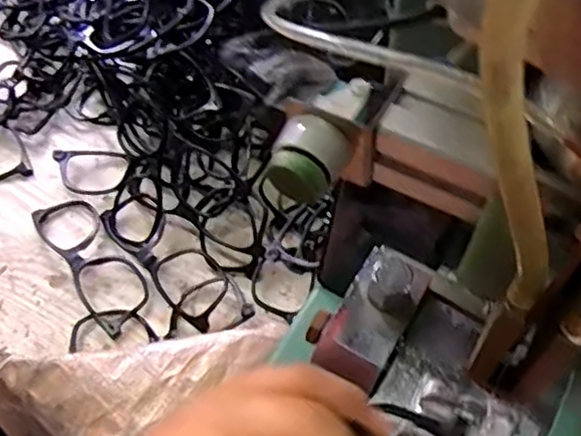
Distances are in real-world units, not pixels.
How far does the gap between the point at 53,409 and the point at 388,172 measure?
352 mm

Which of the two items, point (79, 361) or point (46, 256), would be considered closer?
point (79, 361)

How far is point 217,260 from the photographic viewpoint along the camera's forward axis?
0.53 meters

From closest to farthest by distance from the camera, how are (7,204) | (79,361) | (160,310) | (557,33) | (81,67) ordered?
(557,33), (79,361), (160,310), (7,204), (81,67)

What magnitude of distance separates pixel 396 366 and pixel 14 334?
33.6 cm

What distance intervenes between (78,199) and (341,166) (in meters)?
0.41

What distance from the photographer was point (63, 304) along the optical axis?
508 millimetres

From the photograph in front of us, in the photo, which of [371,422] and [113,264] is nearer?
[371,422]

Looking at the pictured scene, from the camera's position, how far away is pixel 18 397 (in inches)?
18.49

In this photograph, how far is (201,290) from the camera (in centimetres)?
51.2

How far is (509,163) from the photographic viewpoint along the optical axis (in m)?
0.14

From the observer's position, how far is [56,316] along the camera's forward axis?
0.50m

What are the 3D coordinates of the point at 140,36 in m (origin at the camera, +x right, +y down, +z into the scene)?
(-0.122, -0.149, 0.527)

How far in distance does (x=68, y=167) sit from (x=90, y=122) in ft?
0.21

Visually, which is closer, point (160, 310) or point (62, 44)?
point (160, 310)

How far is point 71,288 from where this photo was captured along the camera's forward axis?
51.6 centimetres

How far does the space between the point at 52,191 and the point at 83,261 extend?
0.289 ft

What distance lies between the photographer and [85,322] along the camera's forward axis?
19.58 inches

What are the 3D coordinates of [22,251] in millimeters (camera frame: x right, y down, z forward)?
(-223, 28, 539)

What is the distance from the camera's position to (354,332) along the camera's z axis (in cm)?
28.0

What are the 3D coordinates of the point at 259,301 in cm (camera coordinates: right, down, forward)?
(-2.4, 6.5, 49.6)

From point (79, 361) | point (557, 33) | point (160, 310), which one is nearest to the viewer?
point (557, 33)

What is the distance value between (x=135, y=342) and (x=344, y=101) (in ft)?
1.14
